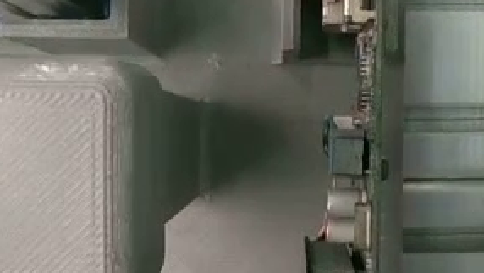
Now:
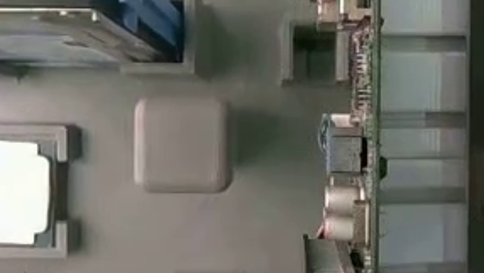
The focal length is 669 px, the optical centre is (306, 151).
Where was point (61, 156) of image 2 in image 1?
out of view
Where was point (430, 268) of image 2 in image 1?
out of view
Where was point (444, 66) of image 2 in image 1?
out of view
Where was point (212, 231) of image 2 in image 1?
out of view
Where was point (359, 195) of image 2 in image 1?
moved
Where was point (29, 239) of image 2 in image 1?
out of view
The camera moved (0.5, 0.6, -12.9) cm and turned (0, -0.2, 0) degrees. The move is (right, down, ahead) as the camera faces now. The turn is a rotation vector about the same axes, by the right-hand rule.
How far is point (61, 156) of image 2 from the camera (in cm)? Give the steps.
In image 1: out of view, so can't triangulate
Depth ~ 32.6 cm
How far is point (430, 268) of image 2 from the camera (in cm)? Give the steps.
In image 1: out of view, so can't triangulate
Depth ~ 35.3 cm
